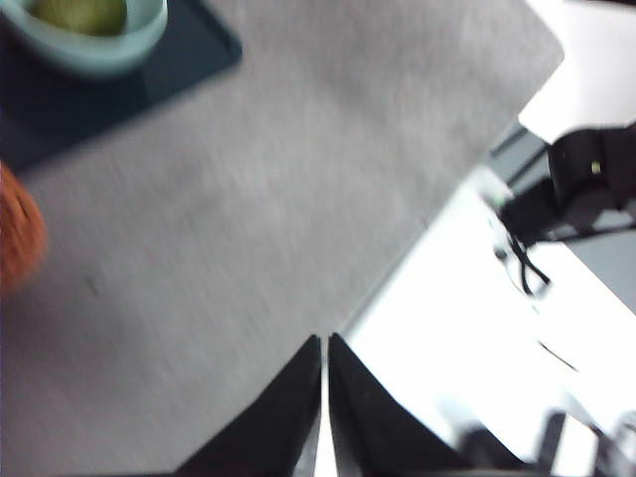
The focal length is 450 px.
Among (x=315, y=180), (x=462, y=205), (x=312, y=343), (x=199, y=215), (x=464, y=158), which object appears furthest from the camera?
(x=464, y=158)

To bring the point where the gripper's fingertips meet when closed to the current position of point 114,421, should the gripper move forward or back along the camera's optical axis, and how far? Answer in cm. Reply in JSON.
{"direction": "forward", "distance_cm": 15.8}

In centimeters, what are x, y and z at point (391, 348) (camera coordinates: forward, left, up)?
(39.7, -5.8, -9.6)

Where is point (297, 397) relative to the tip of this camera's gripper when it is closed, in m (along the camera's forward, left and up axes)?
(-0.036, 0.006, -0.001)

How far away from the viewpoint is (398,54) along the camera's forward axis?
1.955 feet

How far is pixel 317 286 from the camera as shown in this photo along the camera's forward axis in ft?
1.277

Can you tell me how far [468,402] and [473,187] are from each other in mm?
259

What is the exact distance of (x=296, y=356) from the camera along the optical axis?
0.107 meters

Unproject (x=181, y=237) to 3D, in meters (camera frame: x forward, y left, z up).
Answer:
(0.351, 0.112, 0.002)

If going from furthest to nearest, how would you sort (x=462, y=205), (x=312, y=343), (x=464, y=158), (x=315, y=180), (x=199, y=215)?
(x=464, y=158)
(x=462, y=205)
(x=315, y=180)
(x=199, y=215)
(x=312, y=343)

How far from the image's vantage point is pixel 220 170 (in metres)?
0.393

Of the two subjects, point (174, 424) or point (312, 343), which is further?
point (174, 424)

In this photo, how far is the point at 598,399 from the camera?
487mm

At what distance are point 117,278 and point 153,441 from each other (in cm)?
11.1

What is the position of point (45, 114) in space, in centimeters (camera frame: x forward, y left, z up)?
(33.9, 20.9, 9.3)

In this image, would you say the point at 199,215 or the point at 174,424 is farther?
the point at 199,215

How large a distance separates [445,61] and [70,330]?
0.576m

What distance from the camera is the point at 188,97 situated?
0.408 metres

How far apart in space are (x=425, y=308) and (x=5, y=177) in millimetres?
344

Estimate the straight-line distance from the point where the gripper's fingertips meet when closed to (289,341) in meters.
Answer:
0.241

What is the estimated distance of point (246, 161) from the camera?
411mm

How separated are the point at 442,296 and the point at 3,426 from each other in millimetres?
361

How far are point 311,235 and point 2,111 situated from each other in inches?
9.89

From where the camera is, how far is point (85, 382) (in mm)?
283

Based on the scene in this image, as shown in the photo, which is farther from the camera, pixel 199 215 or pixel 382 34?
pixel 382 34

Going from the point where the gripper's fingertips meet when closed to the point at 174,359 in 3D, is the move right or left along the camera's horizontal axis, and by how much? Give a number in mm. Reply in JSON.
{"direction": "left", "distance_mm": 105}

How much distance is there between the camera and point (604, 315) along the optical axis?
21.93 inches
